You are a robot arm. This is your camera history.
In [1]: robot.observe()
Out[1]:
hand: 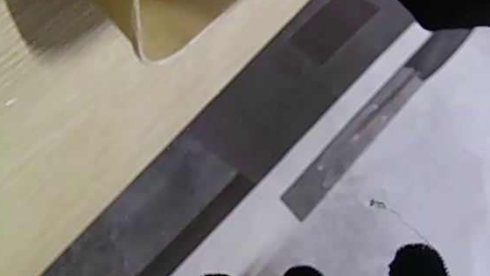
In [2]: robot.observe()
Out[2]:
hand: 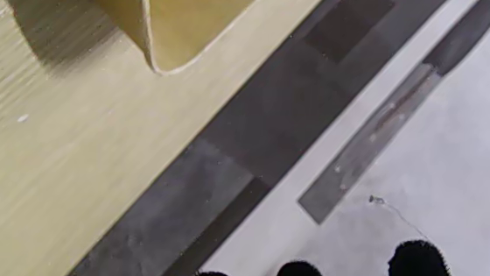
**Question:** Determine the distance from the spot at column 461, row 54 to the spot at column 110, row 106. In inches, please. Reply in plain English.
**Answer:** That's roughly 16.6 in.

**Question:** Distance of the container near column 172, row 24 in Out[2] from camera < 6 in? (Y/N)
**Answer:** N

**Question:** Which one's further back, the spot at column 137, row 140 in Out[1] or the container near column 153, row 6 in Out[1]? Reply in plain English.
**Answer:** The spot at column 137, row 140 in Out[1], by depth.

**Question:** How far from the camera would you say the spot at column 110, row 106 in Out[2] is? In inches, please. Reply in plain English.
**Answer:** It's about 12.8 in away.

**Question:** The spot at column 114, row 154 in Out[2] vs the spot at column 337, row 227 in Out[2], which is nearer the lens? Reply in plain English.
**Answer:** The spot at column 114, row 154 in Out[2].

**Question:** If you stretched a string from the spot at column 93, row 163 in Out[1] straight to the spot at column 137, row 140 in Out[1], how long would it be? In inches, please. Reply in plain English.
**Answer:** The distance is about 2.0 in.

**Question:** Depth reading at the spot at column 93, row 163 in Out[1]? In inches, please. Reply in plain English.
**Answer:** 15.5 in.

